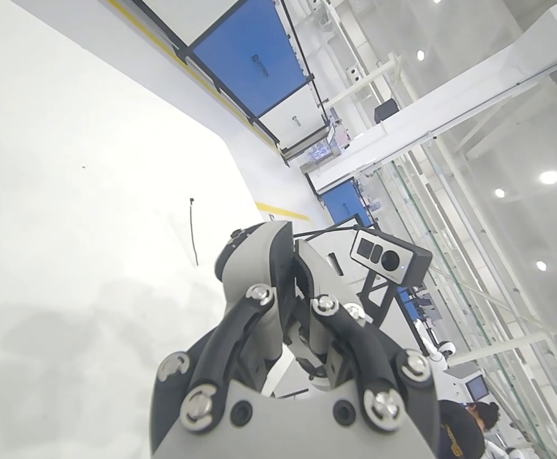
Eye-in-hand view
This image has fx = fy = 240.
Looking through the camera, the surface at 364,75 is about 3.97 m away.
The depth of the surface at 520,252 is 3.33 m.
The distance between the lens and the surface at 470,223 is 3.70 m.
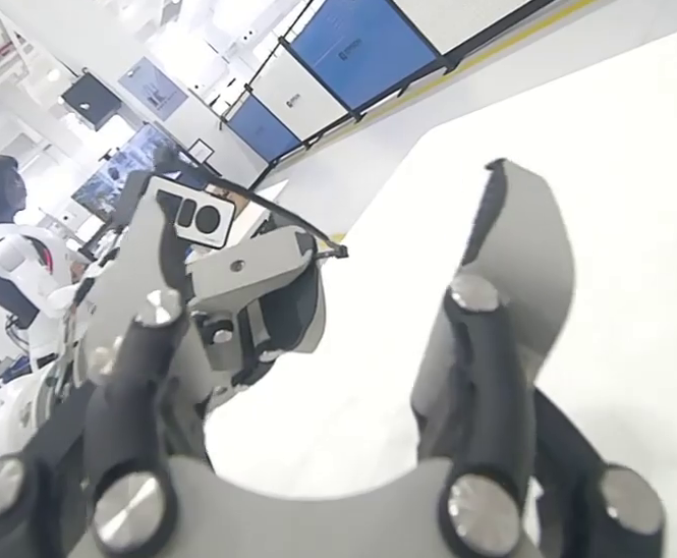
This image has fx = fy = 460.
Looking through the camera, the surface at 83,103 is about 3.98 m away.
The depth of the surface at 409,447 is 0.36 m.
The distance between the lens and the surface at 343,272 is 0.63 m.
